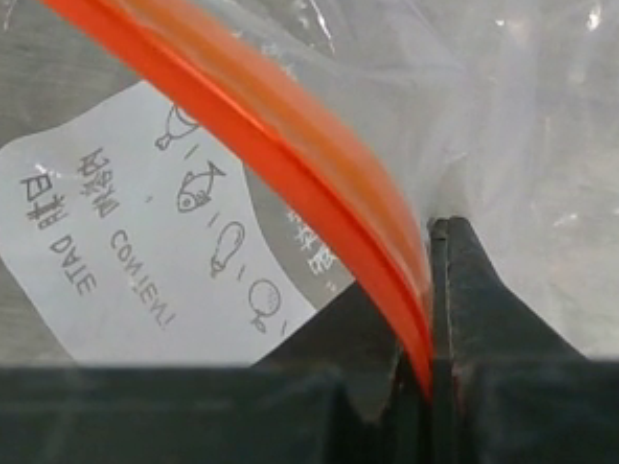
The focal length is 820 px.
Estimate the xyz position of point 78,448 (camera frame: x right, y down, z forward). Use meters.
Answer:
(-0.009, 0.008, 0.036)

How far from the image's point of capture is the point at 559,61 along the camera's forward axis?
282mm

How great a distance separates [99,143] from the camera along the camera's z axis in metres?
0.275

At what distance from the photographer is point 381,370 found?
0.267 ft

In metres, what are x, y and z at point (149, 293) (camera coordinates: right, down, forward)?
(-0.050, 0.019, 0.281)

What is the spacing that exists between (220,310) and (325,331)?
19.1 cm

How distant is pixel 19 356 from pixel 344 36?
0.477 ft

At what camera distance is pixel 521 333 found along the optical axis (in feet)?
0.295

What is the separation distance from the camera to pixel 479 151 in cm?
28.2

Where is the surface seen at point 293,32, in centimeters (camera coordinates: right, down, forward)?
(-0.5, -6.8, 27.7)

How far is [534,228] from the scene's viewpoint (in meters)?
0.289

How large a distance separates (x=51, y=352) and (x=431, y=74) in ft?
0.501

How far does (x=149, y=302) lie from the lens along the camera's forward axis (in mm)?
281

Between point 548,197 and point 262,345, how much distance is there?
112 millimetres

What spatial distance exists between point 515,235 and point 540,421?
0.864 feet

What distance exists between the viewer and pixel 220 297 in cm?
28.3

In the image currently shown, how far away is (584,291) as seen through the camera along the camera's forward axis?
0.293 metres

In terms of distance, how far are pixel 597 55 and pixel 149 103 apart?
6.18 inches
